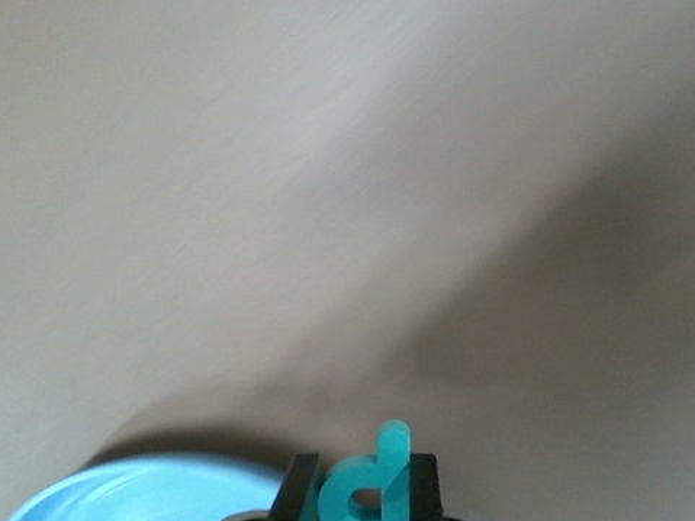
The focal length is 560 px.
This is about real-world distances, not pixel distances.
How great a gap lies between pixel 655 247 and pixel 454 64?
0.314 feet

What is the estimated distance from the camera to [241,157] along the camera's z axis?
20.9 centimetres

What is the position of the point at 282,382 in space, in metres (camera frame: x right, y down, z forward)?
(-0.026, 0.050, 0.230)

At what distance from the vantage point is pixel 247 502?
240 millimetres

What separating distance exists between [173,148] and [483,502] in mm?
188

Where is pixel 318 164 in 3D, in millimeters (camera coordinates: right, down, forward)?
(-10, -34, 205)

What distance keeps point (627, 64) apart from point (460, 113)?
0.186 feet

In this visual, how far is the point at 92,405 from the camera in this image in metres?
0.25

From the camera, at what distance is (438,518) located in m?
0.12

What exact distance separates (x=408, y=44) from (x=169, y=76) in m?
0.09

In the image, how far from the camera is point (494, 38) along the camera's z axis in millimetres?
184

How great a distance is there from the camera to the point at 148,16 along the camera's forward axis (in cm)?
20.2

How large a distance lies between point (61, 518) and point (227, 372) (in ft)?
0.34

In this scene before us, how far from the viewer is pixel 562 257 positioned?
198 millimetres

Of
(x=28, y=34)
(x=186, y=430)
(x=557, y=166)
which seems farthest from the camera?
(x=186, y=430)

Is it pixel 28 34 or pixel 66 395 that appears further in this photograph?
pixel 66 395

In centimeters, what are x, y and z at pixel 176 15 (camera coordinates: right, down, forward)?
(-5.8, -8.4, 20.0)

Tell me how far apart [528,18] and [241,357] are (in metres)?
0.16

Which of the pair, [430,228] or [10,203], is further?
[10,203]

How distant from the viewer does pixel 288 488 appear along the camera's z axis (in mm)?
140

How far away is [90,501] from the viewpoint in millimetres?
251

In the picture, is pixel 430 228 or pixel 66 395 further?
pixel 66 395

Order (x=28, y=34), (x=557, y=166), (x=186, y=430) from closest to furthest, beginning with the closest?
(x=557, y=166), (x=28, y=34), (x=186, y=430)
